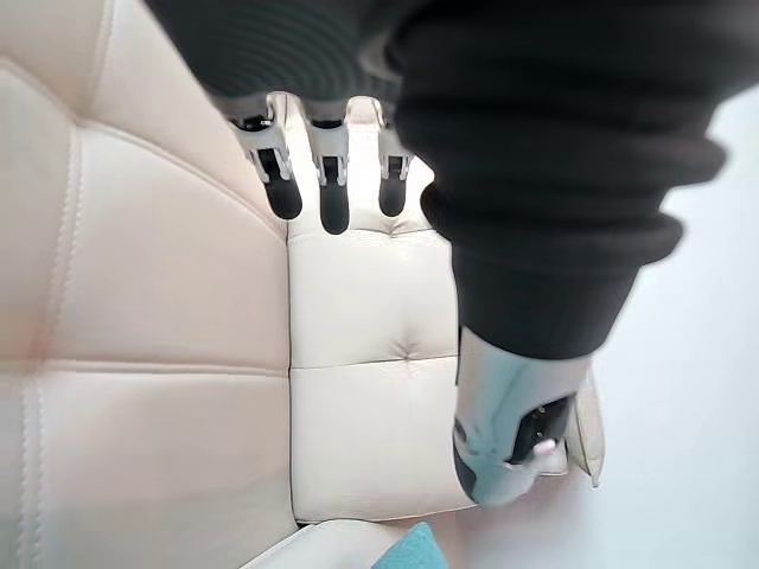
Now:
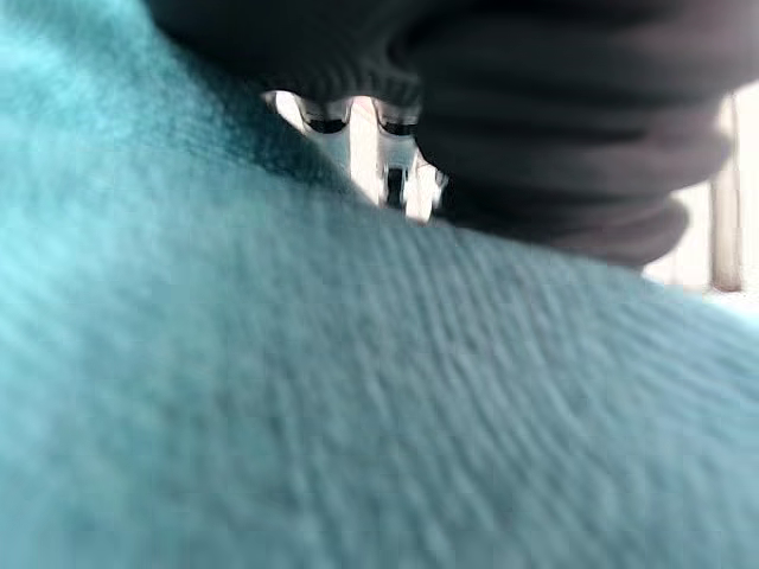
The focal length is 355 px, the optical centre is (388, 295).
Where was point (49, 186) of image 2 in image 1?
out of view
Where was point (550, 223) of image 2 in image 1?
on the gripper
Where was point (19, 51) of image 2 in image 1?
out of view
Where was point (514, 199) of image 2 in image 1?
on the gripper
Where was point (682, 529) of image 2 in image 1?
out of view
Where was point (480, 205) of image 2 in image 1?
on the gripper
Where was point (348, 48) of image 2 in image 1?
on the gripper
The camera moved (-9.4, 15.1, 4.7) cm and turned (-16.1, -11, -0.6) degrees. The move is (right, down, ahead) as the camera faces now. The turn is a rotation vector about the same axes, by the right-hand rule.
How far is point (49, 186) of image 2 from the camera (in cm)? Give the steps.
Match in image 1: out of view, so can't triangulate
Depth by eye: about 4.8 cm
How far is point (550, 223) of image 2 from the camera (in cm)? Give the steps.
Match in image 1: it moves with the camera, so can't triangulate
Depth by eye: about 6.8 cm
